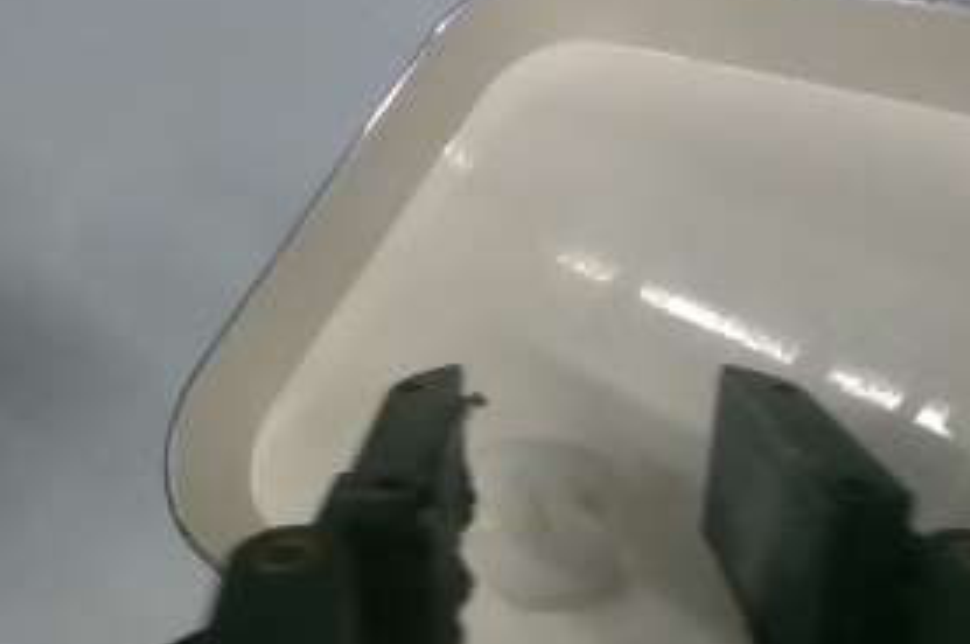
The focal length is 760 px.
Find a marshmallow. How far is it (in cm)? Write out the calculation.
Location: (544, 540)
Edge pixels: (515, 443), (557, 610)
Apparent size = sqrt((557 - 515)^2 + (610 - 443)^2) = 172 px
Real size ≈ 3.2 cm
Depth = focal length * real size / apparent size = 760 * 3.2 / 172 = 14.1 cm
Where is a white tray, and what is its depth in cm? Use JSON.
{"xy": [295, 323], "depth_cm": 17.2}
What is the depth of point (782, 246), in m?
0.143
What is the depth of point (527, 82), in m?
0.184
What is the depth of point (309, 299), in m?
0.173
